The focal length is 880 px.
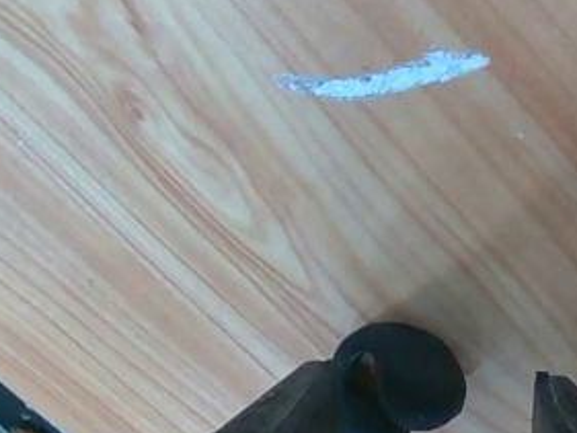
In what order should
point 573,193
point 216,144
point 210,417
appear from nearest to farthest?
1. point 573,193
2. point 216,144
3. point 210,417

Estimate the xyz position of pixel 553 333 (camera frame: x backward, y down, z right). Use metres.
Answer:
(-0.145, 0.020, 0.045)

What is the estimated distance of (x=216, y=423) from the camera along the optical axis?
182 millimetres

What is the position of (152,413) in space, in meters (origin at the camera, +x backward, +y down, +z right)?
(-0.187, 0.041, -0.027)

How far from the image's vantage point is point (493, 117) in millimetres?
135

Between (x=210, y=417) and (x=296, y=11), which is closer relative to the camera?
(x=296, y=11)

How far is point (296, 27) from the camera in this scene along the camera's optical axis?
0.14m

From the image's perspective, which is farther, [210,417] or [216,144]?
[210,417]

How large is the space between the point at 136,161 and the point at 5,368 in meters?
0.06

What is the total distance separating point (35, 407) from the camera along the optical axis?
0.20 meters

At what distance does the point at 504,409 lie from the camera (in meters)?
0.15

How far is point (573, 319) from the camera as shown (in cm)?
14.2

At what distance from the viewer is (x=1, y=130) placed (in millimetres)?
171

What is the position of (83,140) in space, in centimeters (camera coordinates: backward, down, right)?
(-16.6, -1.3, -3.4)

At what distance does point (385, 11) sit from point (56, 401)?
4.38 inches

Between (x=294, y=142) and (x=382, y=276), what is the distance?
27 mm

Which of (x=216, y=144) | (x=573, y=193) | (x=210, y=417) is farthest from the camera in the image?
(x=210, y=417)

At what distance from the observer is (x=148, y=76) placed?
0.15 metres

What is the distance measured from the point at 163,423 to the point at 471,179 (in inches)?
3.42

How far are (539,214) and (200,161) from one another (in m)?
0.06

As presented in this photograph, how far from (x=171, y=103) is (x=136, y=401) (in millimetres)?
66

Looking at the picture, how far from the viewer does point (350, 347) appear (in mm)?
157
